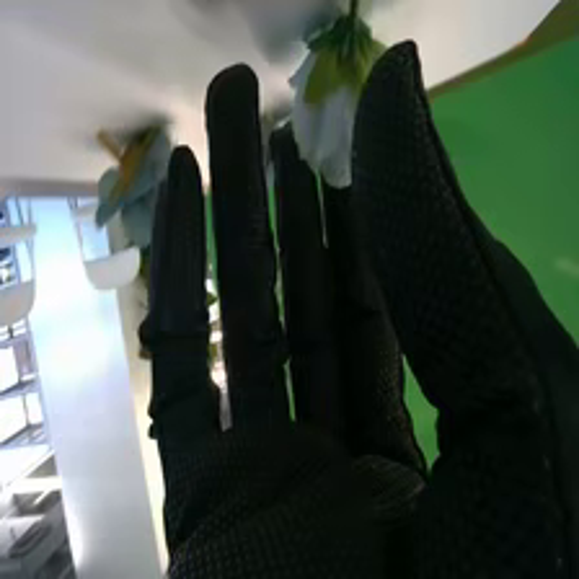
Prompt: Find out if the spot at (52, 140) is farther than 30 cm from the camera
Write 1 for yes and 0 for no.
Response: 0

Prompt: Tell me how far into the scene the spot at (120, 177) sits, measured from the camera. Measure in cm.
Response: About 15 cm

